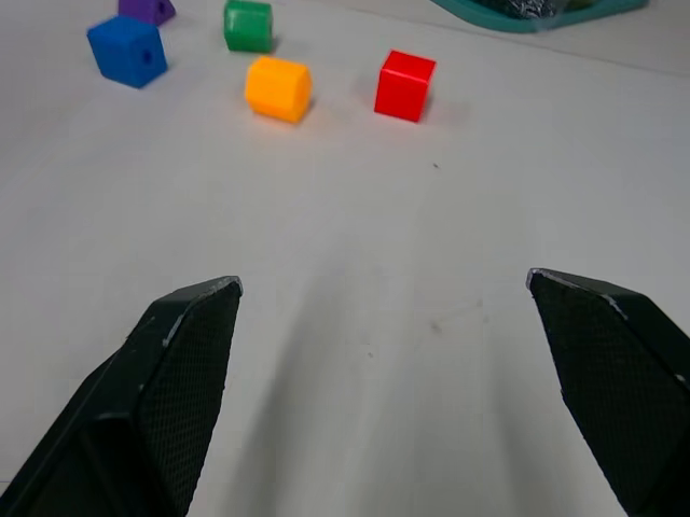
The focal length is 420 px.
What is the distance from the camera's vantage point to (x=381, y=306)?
0.174 meters

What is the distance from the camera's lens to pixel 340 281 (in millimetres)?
181

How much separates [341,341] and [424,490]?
0.058 metres

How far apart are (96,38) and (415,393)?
262 millimetres

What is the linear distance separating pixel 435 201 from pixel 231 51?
0.197 metres

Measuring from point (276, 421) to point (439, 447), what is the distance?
55 mm

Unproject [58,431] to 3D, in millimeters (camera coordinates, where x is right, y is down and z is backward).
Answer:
(-38, 23, -55)

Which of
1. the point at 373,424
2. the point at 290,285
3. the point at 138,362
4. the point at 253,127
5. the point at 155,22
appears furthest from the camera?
the point at 155,22

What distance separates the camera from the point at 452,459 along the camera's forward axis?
0.136 m

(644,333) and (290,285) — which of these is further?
(290,285)

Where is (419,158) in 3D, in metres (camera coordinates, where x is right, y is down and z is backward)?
(0.043, -0.055, -0.241)

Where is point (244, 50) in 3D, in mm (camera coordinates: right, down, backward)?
(-72, -147, -301)

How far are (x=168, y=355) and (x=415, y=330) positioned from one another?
0.119 metres

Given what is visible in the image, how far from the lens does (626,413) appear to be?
0.226 ft

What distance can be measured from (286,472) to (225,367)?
2.27 inches

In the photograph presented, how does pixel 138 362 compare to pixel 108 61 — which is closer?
pixel 138 362

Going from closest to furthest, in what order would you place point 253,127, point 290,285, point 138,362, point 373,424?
point 138,362 → point 373,424 → point 290,285 → point 253,127

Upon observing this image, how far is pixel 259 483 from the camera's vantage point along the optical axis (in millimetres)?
128

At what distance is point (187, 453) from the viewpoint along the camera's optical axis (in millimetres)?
70

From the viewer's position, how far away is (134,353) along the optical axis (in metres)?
0.063

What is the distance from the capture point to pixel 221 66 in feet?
0.952

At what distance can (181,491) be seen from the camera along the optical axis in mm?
68
